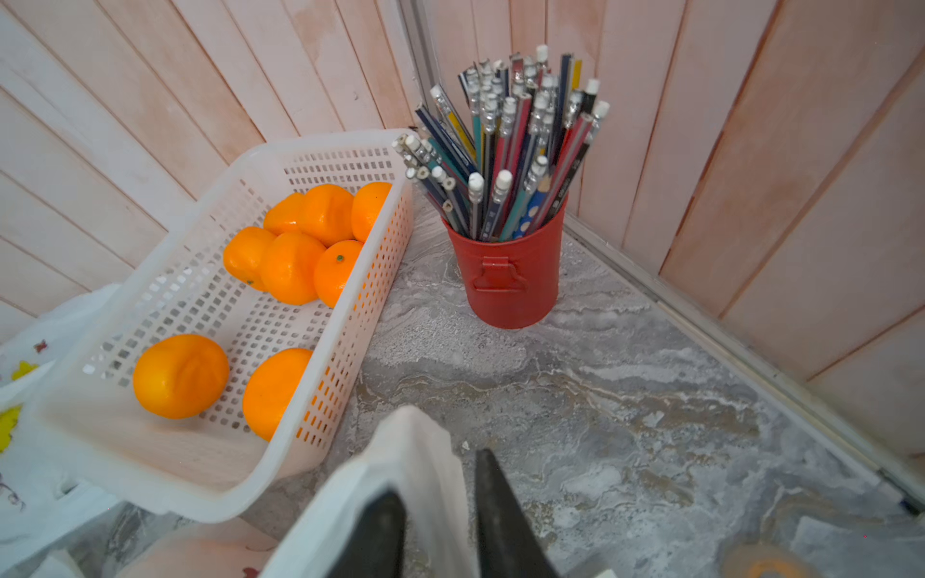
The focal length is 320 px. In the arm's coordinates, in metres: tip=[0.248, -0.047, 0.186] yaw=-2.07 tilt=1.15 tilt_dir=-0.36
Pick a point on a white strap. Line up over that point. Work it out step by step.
White strap: at (410, 451)
Where the gripper would land: (515, 522)
Error right in the picture: about -0.010 m
Error up in the picture: about 0.004 m
Picture right, in the arm's axes = (cos(yaw), sin(yaw)) = (cos(-2.07), sin(-2.07)) = (-0.479, -0.878)
Picture up, in the arm's axes = (-sin(yaw), cos(yaw)) = (0.878, -0.479)
Move = error right * picture right + error up * picture up = -0.010 * (-0.479, -0.878) + 0.004 * (0.878, -0.479) = (0.008, 0.007) m
Target = tip + move = (0.248, -0.047) + (0.008, 0.007) = (0.256, -0.040) m
Length of the move = sqrt(0.008^2 + 0.007^2) = 0.011 m
Lined up before the move (within 0.02 m)? 0.011 < 0.02, so yes
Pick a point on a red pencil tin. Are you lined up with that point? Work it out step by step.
Red pencil tin: at (511, 280)
Where the gripper would land: (515, 522)
Error right in the picture: about 0.023 m
Error up in the picture: about 0.138 m
Picture right, in the arm's axes = (cos(yaw), sin(yaw)) = (cos(-2.07), sin(-2.07)) = (-0.479, -0.878)
Picture up, in the arm's axes = (-sin(yaw), cos(yaw)) = (0.878, -0.479)
Move = error right * picture right + error up * picture up = 0.023 * (-0.479, -0.878) + 0.138 * (0.878, -0.479) = (0.110, -0.086) m
Target = tip + move = (0.248, -0.047) + (0.110, -0.086) = (0.358, -0.133) m
Length of the move = sqrt(0.110^2 + (-0.086)^2) = 0.140 m
Lined up (within 0.02 m)? 0.140 >= 0.02, so no
